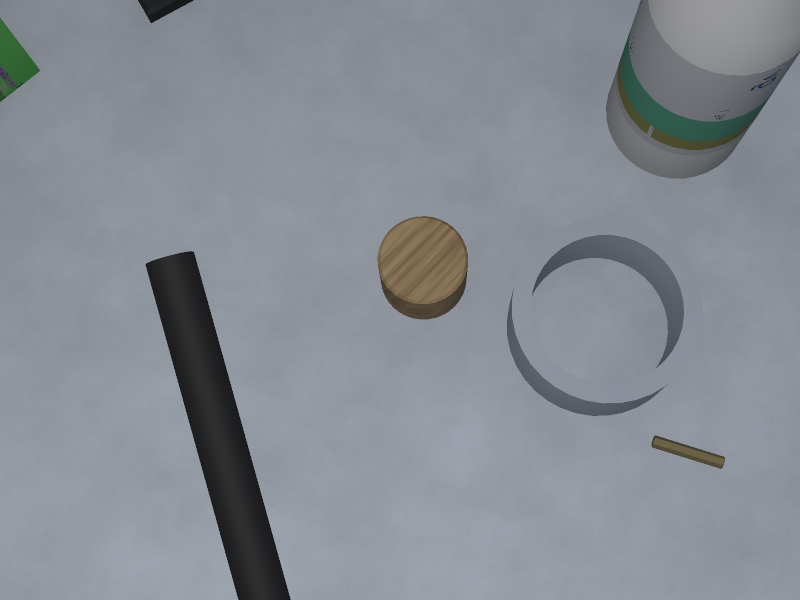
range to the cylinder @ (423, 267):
0.683m
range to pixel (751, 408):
0.706m
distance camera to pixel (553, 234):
0.679m
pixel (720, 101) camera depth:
0.618m
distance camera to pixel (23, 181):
0.743m
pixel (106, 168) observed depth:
0.743m
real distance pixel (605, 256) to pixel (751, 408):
0.110m
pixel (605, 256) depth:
0.720m
